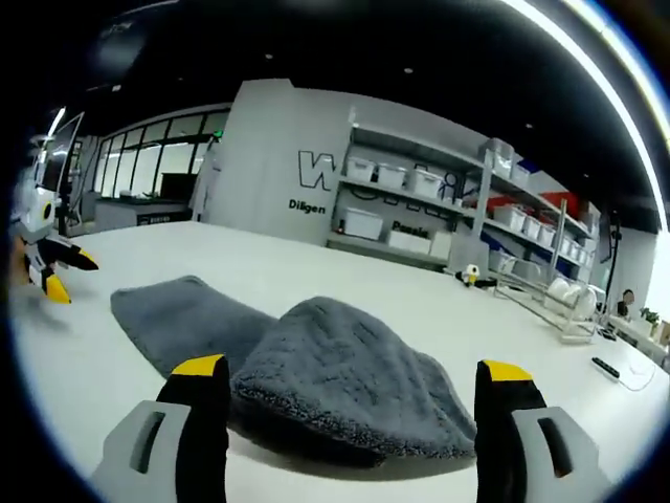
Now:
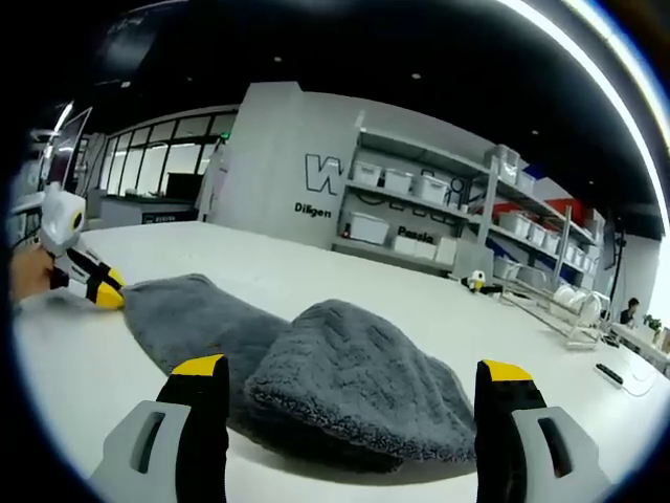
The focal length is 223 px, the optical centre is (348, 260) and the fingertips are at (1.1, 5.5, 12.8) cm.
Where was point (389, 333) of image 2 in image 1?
[376, 330]
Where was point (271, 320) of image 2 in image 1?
[261, 318]
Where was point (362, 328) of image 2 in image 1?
[348, 325]
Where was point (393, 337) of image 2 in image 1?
[379, 334]
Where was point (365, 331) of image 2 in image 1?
[351, 328]
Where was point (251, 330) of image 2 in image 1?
[242, 328]
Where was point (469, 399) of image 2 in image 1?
[458, 396]
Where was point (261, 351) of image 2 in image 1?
[248, 349]
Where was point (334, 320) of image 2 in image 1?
[320, 317]
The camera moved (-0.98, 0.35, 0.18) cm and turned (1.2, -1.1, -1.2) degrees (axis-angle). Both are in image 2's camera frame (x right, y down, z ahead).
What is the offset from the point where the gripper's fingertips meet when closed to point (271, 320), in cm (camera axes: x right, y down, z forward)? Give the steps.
In image 1: (261, 318)
Lens distortion: small
Without the rotation = (261, 318) rotated by (-1.2, 1.1, 1.2) degrees = (264, 321)
Shift in x = 264 - 271 = -7 px, too small to triangulate
Depth ≈ 26.2 cm
Right of the camera ≈ -9.6 cm
Down from the camera ≈ 7.5 cm
From the fingertips = (right, down, depth) - fingertips = (-9.6, 7.5, 26.2) - (1.1, 5.5, 12.8) = (-10.7, 2.0, 13.4) cm
If I closed now, would that point be between the fingertips? no
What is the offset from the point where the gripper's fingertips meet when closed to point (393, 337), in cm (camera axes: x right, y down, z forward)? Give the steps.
In image 1: (379, 334)
Lens distortion: small
Without the rotation = (379, 334) rotated by (-1.2, 1.1, 1.2) degrees = (382, 340)
Shift in x = 382 - 393 = -11 px
Pixels from centre = 382 - 348 = 34 px
Depth = (focal length * move right - pixels from centre * move ahead) / shift = (223 * (-0.98) - 34 * 0.18) / (-11) = (-218.54 - 6.12) / (-11) = -224.66 / (-11) = 20.4 cm
Right of the camera ≈ 4.4 cm
Down from the camera ≈ 7.5 cm
From the fingertips = (right, down, depth) - fingertips = (4.4, 7.5, 20.4) - (1.1, 5.5, 12.8) = (3.3, 2.0, 7.6) cm
If I closed now, would that point be between the fingertips? no
